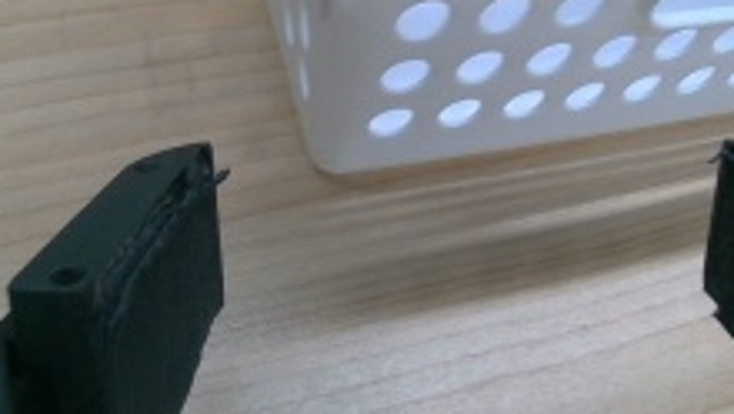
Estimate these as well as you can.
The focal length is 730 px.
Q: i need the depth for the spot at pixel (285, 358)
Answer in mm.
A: 145 mm
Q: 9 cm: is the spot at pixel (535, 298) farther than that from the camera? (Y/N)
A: Y
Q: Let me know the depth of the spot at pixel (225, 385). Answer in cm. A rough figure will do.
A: 14 cm
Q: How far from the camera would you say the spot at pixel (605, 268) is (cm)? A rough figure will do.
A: 16 cm
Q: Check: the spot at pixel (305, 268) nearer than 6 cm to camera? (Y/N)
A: N
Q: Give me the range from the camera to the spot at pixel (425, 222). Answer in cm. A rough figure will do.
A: 16 cm
